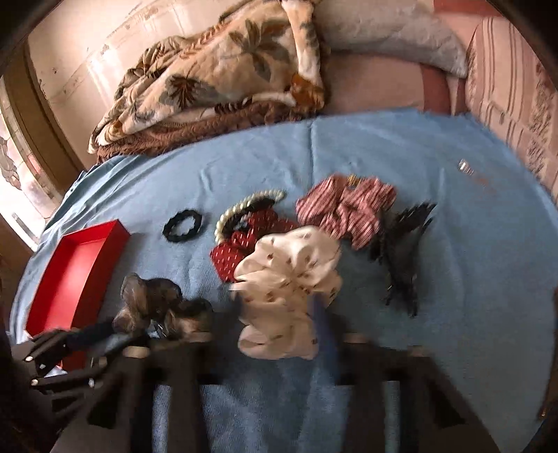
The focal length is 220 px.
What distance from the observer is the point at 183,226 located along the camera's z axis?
10.41 inches

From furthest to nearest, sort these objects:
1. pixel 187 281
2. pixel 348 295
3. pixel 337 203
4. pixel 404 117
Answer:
pixel 404 117 > pixel 187 281 > pixel 337 203 > pixel 348 295

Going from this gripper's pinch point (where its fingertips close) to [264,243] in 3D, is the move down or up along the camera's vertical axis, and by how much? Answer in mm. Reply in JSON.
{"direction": "up", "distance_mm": 35}

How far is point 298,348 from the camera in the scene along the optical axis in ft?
0.386

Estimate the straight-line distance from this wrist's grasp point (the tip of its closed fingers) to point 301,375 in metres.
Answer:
0.064

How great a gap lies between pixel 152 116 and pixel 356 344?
57.2 centimetres

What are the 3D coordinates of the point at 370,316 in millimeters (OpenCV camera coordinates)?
(75, 59, 148)

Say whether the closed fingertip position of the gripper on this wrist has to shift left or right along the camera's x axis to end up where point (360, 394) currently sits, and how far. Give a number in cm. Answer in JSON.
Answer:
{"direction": "right", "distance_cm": 2.5}

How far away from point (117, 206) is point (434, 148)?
1.991ft

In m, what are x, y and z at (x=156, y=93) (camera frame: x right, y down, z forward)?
(-0.280, -0.345, 0.356)

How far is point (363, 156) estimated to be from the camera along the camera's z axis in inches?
10.75

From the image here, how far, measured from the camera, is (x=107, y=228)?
0.272m

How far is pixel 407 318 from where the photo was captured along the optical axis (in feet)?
0.449

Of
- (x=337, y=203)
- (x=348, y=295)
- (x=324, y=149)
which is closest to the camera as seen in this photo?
(x=348, y=295)

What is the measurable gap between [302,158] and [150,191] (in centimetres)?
28.7

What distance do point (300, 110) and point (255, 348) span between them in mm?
449

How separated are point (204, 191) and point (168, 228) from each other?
8.0cm

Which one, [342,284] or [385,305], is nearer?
[385,305]

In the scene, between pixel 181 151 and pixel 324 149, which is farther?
pixel 181 151

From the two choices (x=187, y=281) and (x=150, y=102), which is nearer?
(x=187, y=281)

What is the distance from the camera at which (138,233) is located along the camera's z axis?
0.281 metres

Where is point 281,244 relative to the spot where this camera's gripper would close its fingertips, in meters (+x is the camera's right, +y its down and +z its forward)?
(0.003, -0.034, 0.009)

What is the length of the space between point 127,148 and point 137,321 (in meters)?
0.610

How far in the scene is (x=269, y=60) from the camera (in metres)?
0.318

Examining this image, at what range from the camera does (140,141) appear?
0.481 metres

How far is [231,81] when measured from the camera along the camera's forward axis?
34.0cm

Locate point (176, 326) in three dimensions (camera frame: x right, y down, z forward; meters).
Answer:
(-0.074, 0.065, 0.140)
